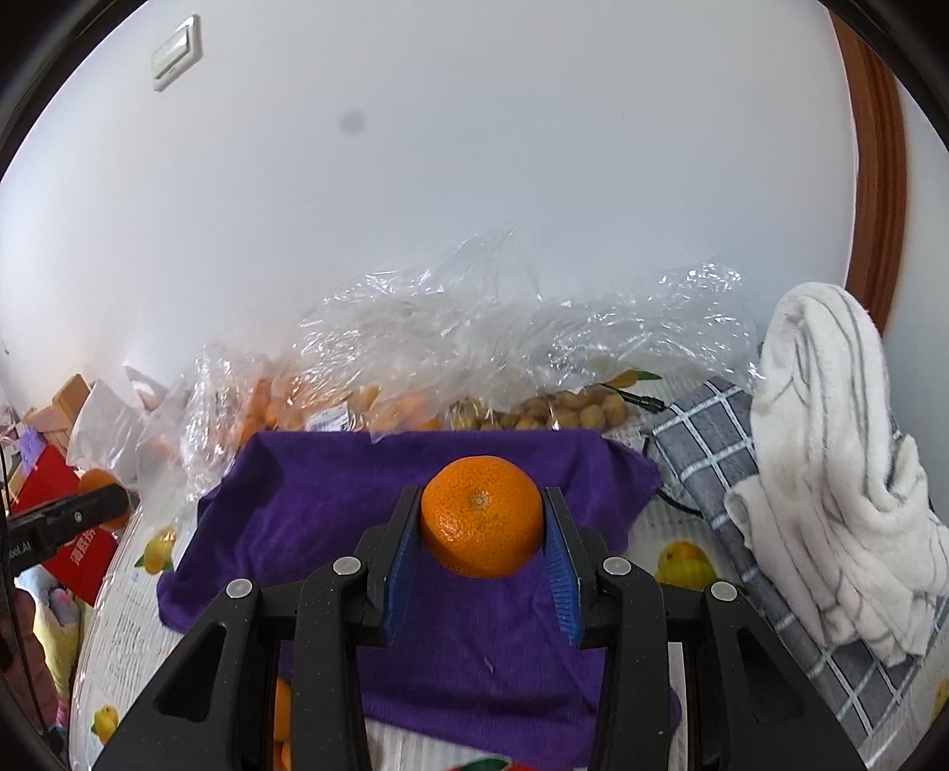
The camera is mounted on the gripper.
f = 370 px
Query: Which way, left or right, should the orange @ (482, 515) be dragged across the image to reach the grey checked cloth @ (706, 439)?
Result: right
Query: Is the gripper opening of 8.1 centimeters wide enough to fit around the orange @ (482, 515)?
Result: yes
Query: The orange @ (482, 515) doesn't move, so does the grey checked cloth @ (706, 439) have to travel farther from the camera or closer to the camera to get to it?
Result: closer
